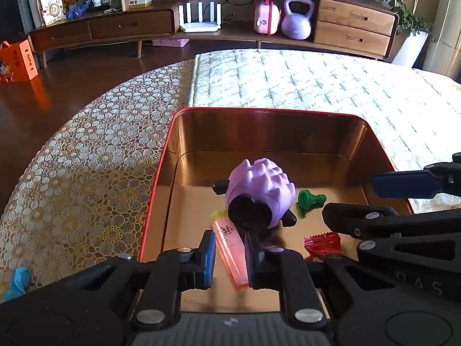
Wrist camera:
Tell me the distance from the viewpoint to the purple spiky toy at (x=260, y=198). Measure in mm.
About 188 mm from the camera.
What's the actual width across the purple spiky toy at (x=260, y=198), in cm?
About 5.0 cm across.
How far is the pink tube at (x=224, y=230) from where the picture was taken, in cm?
19.2 cm from the camera.
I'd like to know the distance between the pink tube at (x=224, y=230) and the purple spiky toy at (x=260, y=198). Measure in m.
It comes to 0.035 m.
